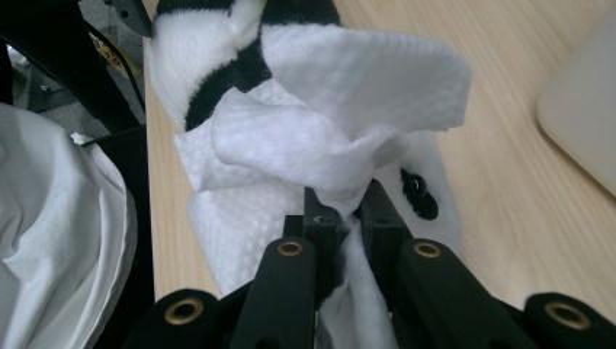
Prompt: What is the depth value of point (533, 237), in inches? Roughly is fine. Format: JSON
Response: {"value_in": 8}

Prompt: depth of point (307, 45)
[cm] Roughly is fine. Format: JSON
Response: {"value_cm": 7}

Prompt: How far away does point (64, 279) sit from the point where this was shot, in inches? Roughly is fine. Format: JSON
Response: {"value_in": 11}

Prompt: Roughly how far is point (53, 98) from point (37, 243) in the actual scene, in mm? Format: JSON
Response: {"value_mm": 1235}

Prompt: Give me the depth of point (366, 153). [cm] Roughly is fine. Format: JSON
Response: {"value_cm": 8}

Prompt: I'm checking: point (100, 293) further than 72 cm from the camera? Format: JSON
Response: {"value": false}

